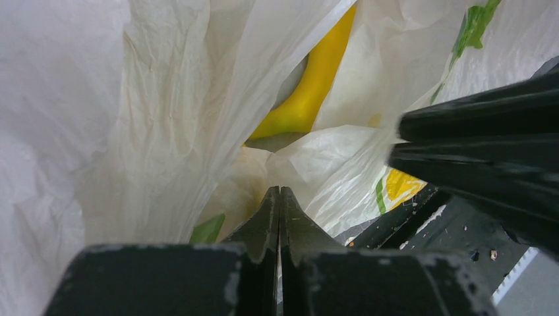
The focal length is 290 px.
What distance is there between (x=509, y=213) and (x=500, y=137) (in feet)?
0.10

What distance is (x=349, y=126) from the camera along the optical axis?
15.0cm

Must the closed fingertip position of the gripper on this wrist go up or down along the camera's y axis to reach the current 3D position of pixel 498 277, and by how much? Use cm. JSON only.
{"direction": "down", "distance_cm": 10.3}

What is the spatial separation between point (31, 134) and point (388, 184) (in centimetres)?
15.7

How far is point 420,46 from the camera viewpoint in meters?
0.15

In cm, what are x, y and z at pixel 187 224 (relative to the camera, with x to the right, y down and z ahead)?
(-3.6, 2.5, 10.7)

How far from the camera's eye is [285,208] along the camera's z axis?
0.11 metres

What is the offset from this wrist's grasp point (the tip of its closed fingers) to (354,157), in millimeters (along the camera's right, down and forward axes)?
(39, -19, 1)

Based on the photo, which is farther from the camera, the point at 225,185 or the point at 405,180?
the point at 405,180

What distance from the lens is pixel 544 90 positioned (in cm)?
7.1

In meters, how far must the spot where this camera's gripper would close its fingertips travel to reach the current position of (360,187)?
0.04

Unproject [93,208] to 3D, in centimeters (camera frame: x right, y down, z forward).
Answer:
(-7.0, 1.8, 10.3)

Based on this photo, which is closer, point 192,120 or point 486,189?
point 486,189

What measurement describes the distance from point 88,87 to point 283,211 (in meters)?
0.08

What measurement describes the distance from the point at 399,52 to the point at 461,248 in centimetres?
21.7

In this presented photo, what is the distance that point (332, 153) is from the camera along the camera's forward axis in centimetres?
14.9

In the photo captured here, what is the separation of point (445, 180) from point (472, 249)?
24.2 centimetres

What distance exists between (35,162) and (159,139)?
4.3 centimetres

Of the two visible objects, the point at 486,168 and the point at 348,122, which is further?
the point at 348,122

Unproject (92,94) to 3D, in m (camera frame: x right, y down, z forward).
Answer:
(-0.068, -0.023, 0.101)

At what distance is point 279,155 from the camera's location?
0.15 meters

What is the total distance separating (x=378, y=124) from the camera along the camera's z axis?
157 millimetres

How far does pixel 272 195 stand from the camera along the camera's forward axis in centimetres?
13.1

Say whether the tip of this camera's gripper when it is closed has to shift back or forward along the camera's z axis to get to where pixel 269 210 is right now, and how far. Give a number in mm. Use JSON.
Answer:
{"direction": "back", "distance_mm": 40}

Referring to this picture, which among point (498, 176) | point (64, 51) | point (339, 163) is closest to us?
point (498, 176)

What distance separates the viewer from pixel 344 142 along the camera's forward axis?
0.490ft

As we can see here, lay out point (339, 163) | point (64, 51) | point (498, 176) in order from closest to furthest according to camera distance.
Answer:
point (498, 176) → point (64, 51) → point (339, 163)
